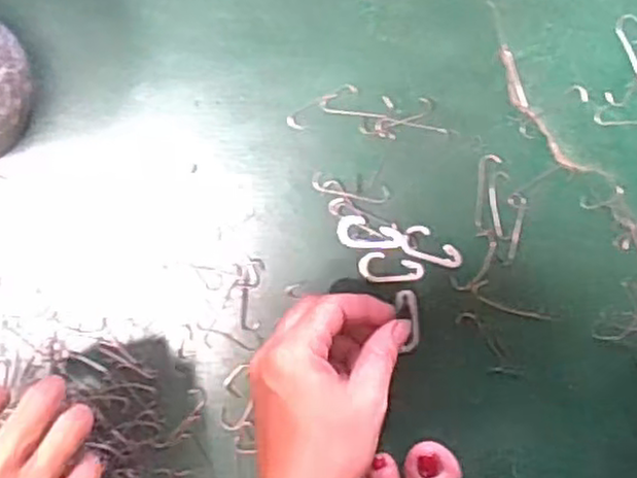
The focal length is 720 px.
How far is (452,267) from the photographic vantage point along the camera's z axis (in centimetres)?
41.9

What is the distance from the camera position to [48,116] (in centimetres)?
45.2

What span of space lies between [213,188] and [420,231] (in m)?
0.126

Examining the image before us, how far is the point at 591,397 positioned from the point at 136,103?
32.3 centimetres

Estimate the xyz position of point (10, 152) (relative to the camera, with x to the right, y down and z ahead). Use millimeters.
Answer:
(-187, -53, 453)

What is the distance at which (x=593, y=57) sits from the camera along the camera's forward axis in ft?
1.301

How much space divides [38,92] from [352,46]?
0.196 metres

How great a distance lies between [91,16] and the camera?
0.446m

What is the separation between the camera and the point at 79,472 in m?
0.385

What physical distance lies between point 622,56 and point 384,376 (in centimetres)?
22.3

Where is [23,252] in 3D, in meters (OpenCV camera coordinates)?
(-0.185, 0.008, 0.469)

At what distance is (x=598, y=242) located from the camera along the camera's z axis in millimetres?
404

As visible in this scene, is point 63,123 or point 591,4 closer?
point 591,4

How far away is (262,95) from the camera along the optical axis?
42.9cm

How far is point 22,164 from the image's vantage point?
45.7 centimetres

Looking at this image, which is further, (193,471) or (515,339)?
(193,471)

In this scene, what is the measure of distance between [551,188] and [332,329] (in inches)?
5.94

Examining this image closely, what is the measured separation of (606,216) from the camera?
0.403 metres

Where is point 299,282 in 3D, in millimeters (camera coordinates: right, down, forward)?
(-10, 26, 433)
